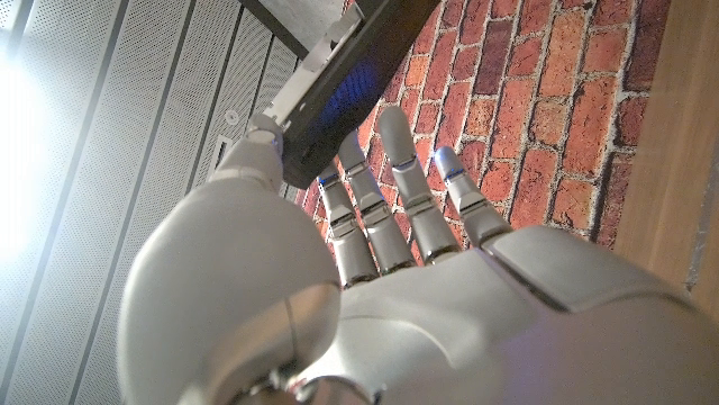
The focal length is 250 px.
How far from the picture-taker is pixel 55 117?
783mm

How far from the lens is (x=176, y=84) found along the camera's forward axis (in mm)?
967

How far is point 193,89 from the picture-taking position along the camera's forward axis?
3.295 ft

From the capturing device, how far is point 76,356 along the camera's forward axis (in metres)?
0.904

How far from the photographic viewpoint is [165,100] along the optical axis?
951 millimetres
